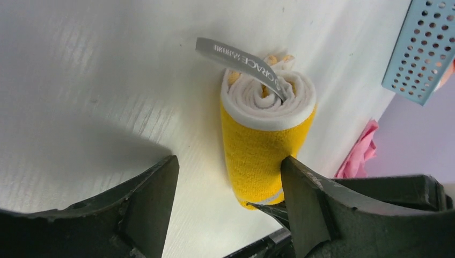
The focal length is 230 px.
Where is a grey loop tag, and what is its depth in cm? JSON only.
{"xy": [245, 63], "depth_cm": 11.7}
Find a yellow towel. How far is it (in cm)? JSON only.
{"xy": [266, 124], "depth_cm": 12.5}
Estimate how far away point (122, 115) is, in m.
0.111
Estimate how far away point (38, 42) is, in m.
0.077
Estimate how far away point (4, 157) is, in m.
0.086
